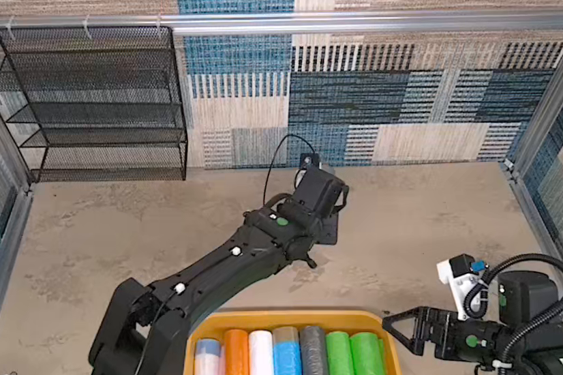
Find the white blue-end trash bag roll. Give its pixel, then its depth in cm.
(262, 352), 86.1 cm
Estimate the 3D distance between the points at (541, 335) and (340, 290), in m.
0.45
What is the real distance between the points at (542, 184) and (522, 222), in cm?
11.6
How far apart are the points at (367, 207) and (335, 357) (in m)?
0.41
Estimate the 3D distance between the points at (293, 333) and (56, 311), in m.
0.47
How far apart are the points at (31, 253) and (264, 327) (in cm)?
54.6
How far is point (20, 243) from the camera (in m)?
1.12
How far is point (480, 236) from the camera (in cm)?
110.8
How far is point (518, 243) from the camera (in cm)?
109.8
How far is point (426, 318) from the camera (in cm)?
69.0
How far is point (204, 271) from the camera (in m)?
0.60
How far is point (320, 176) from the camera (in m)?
0.71
